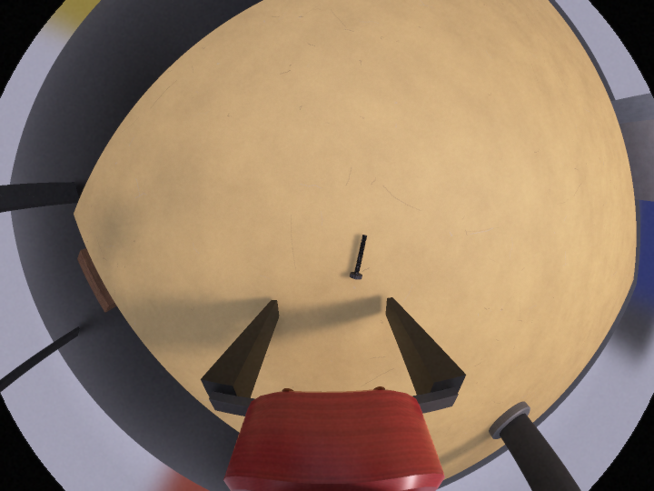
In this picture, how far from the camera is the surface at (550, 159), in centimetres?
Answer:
14.8 centimetres
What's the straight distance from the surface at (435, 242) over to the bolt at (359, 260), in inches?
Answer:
2.6 inches
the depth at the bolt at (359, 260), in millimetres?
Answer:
163 millimetres
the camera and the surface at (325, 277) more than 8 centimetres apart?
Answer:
yes
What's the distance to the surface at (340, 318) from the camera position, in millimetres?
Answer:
179 millimetres
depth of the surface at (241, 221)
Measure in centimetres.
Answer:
16.4 centimetres
